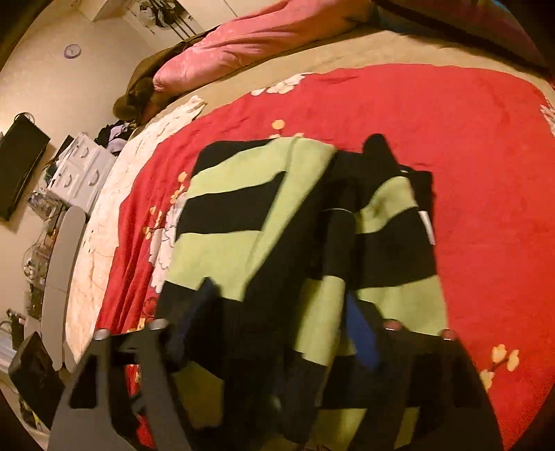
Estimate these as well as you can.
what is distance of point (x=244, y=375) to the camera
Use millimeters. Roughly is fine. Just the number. 85
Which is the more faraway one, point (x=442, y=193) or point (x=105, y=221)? point (x=105, y=221)
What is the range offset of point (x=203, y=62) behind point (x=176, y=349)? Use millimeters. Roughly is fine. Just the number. 448
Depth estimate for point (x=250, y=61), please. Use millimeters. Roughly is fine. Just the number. 471
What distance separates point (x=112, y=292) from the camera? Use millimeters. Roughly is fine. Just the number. 298
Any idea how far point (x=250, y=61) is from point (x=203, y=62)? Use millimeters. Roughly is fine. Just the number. 181
